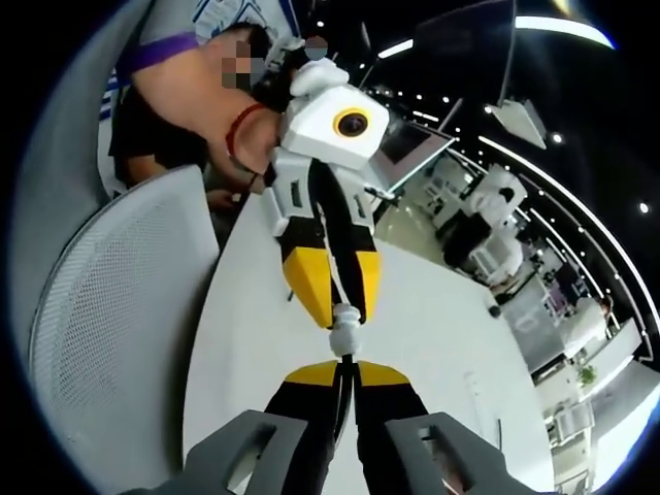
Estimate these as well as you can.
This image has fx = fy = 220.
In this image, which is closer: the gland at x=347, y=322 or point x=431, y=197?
The gland at x=347, y=322 is in front.

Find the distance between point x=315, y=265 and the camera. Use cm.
Approximately 12.7 centimeters.

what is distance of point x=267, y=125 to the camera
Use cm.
About 16.7 centimeters from the camera.

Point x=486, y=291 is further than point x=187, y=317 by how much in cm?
It's 69.6 centimeters farther away.

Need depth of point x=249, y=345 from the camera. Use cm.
I'd estimate 26.5 centimeters.

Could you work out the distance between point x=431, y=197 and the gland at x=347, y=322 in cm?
About 470.9 centimeters.

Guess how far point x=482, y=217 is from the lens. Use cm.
Roughly 252.3 centimeters.

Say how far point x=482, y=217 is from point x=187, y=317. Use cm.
It comes to 321.8 centimeters.

